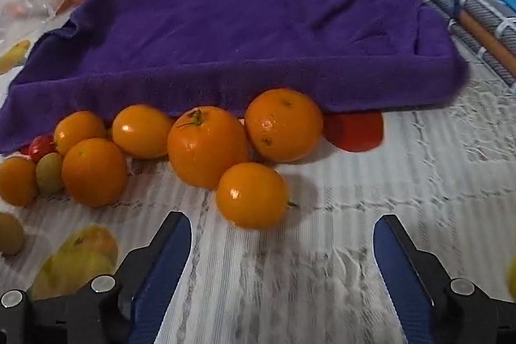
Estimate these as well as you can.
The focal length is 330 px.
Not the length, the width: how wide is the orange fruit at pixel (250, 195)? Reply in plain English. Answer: The estimated width of the orange fruit at pixel (250, 195) is 0.032m.
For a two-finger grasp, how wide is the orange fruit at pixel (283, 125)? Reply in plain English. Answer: The orange fruit at pixel (283, 125) has a width of 0.040m.
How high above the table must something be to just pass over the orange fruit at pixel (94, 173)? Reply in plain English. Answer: The top of the orange fruit at pixel (94, 173) is 0.029m above the table.
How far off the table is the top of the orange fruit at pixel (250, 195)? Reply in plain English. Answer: The top of the orange fruit at pixel (250, 195) is 0.027m above the table.
